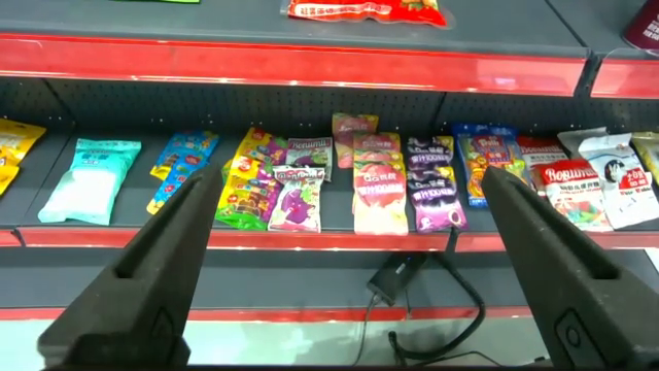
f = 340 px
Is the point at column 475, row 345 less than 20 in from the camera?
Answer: No
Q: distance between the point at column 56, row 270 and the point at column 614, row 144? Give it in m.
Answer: 1.590 m
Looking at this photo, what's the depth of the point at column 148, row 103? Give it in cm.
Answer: 79.1 cm
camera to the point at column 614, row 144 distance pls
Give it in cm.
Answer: 81.2 cm
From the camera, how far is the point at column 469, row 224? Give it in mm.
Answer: 717 mm
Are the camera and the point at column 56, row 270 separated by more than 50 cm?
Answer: Yes
